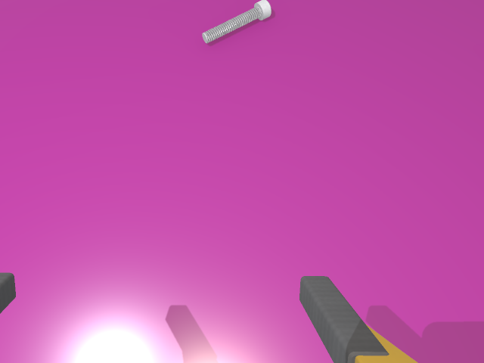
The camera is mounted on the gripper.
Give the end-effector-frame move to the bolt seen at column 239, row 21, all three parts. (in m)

right 0.042 metres, up 0.108 metres, forward 0.186 metres

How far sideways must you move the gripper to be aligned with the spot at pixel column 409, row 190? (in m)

right 0.128 metres

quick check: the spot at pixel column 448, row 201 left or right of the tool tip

right

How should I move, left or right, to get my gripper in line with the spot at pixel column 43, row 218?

left

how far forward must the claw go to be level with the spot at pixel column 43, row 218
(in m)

0.118 metres

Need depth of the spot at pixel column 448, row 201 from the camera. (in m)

0.204 metres

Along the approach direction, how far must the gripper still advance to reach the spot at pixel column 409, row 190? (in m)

0.108 metres

